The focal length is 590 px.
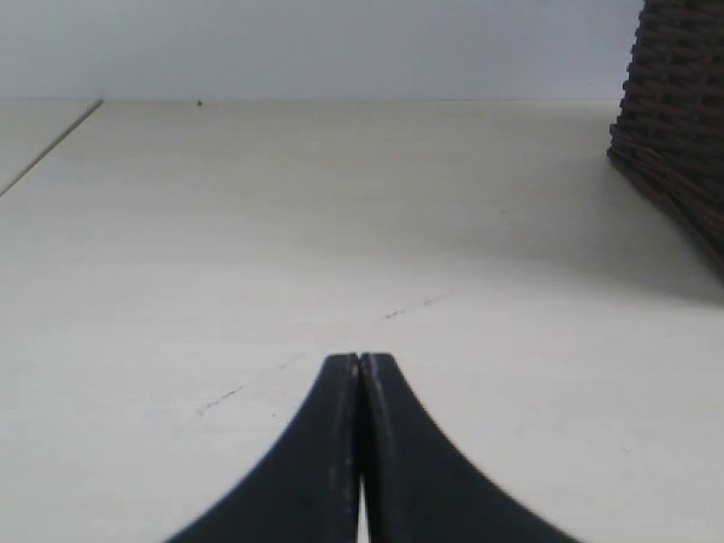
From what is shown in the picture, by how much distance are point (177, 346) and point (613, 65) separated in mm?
530

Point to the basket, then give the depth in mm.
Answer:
(686, 121), 425 mm

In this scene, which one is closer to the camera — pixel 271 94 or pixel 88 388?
pixel 88 388

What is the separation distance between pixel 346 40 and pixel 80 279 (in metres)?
0.37

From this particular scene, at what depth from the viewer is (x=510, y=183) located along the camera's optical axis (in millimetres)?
506

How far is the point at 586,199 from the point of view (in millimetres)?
484

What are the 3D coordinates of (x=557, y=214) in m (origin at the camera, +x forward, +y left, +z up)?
(0.466, -0.152, 0.044)

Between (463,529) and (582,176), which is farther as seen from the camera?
(582,176)

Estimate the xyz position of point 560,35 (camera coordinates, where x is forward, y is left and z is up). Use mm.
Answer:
(606, -205, 243)

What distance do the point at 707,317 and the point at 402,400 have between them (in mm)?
344

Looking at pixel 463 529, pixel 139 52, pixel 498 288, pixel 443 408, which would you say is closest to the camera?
pixel 463 529

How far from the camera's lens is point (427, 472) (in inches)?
3.01

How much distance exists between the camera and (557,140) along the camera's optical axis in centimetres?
56.9

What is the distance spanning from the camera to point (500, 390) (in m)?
0.33

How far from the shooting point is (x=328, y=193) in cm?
49.9

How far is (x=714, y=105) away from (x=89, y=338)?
0.43 meters

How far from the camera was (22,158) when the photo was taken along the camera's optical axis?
0.56m

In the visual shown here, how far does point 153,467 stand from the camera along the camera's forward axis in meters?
0.29
